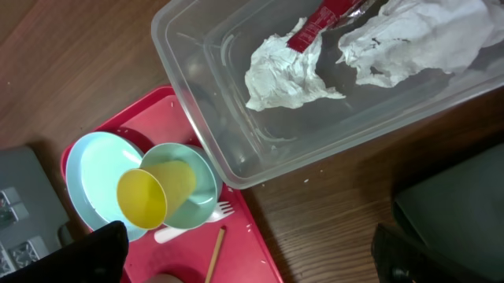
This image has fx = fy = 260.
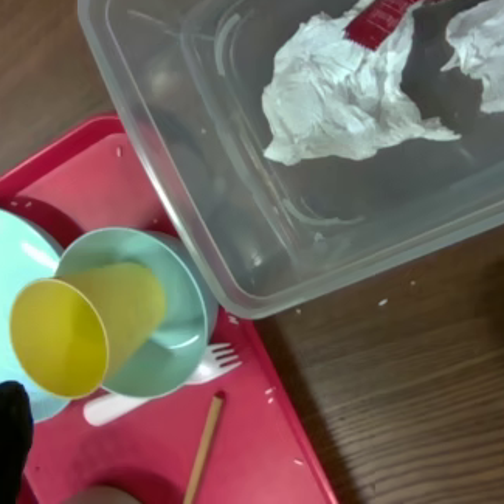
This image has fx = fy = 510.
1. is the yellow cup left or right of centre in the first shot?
left
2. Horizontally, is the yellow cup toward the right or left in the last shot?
left
